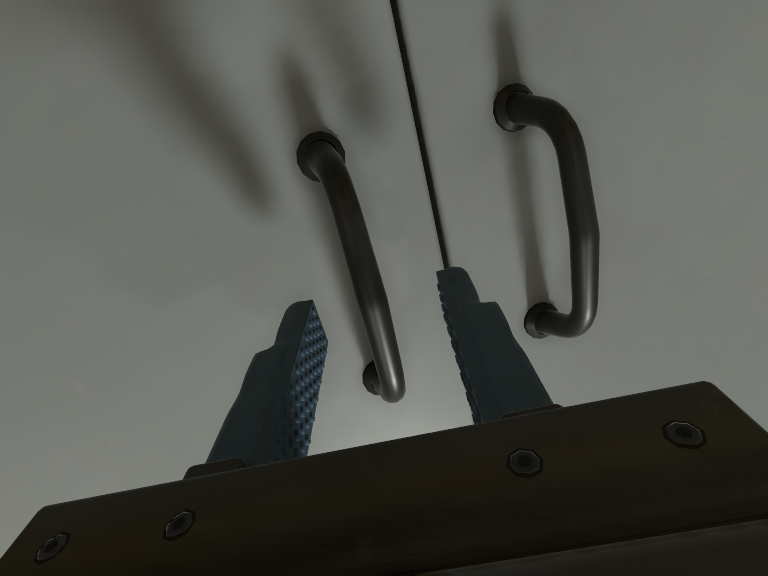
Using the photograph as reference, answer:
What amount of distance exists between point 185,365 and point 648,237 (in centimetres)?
24.9

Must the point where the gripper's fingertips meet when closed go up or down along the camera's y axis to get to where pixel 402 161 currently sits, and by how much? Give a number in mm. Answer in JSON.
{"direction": "up", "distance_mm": 64}

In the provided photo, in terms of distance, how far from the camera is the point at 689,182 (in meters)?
0.225

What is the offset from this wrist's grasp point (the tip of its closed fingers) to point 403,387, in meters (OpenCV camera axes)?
(0.010, 0.034, 0.018)

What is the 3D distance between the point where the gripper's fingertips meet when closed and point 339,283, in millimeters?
45

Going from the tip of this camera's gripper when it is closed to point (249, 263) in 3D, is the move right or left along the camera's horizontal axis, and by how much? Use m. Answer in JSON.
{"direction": "left", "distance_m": 0.058}

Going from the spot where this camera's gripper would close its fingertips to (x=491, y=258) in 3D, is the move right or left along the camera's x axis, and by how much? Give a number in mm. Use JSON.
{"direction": "right", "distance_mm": 56}

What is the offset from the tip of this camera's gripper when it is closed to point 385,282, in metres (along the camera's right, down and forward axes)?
(0.002, -0.010, 0.045)

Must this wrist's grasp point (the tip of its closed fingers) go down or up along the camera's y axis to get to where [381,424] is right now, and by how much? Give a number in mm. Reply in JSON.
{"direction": "down", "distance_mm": 65}

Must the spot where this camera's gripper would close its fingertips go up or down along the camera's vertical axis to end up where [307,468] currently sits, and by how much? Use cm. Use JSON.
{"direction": "down", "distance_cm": 2.1}

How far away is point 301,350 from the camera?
0.123 m

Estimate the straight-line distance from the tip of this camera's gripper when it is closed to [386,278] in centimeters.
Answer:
4.6

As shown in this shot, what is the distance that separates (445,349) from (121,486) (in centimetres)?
16.9

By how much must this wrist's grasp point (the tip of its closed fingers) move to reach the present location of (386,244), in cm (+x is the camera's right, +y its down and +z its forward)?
(0.3, -2.8, 4.0)

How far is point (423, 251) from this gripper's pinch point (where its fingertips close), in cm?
5.6

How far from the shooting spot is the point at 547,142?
0.199 m

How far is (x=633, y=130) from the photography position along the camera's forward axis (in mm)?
208

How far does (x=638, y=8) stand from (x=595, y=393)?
0.667 ft

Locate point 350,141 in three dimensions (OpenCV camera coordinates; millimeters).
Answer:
(-14, -63, 177)

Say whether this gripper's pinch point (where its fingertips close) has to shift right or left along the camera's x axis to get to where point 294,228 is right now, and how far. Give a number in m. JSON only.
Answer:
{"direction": "left", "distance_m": 0.038}
